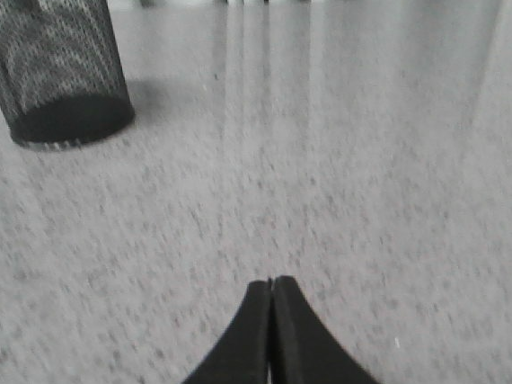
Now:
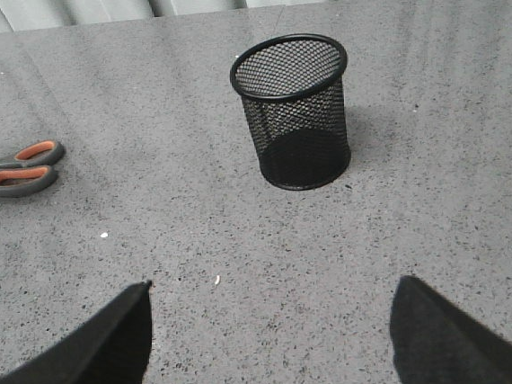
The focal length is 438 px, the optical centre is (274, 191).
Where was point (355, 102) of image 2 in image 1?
[149, 76]
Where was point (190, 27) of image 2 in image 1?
out of view
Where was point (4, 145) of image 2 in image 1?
out of view
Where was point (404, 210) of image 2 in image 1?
[191, 158]
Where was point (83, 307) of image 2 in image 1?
out of view
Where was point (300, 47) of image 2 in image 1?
out of view
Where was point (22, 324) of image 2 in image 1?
out of view
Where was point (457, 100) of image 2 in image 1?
[258, 72]
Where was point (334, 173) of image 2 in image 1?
[107, 128]
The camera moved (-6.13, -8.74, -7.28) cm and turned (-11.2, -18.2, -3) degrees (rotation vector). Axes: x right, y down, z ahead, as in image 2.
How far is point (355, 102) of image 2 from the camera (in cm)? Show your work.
In image 1: (149, 76)
Lens distortion: small
Without the rotation = (149, 76) rotated by (11.2, 18.2, 3) degrees = (297, -19)
Disparity in y = -19 - 102 = -121 px
Pixels from centre = -19 - 191 = -210 px
Depth = (focal length * move down - pixels from centre * move ahead) / disparity = (438 * (-8.74) - (-210) * (-7.28)) / (-121) = (-3828.12 - 1528.8) / (-121) = -5356.92 / (-121) = 44.3 cm
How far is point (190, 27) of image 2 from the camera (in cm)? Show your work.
In image 1: out of view, so can't triangulate
Depth ~ 64.5 cm
